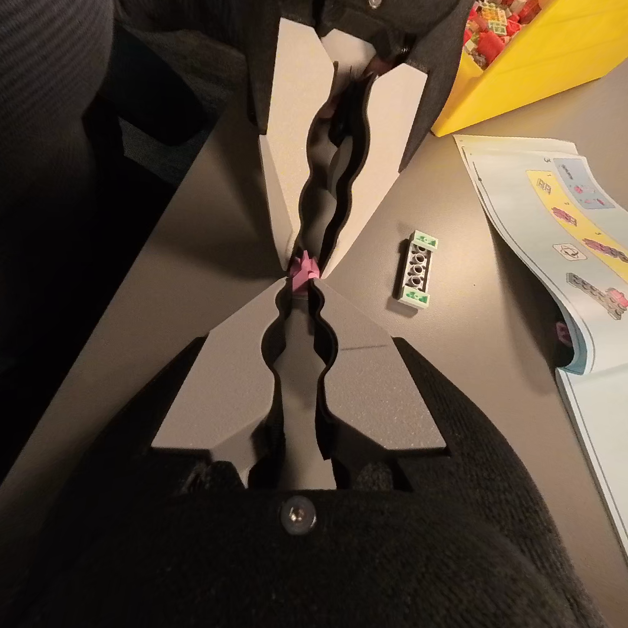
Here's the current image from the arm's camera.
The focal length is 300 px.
**Question:** Distance from camera to the spot at pixel (210, 87) minus distance to the spot at pixel (396, 127): what is it in millimeters?
**Answer:** 893

**Question:** Is the spot at pixel (495, 457) nearer the camera than the spot at pixel (536, 362), or is it the reverse?
**Answer:** spot at pixel (495, 457)

**Question:** Find the depth of the spot at pixel (105, 413). Use millimeters.
**Answer:** 124

**Question:** How much distance separates the camera from the spot at pixel (228, 454) in millimeters?
**Answer:** 65

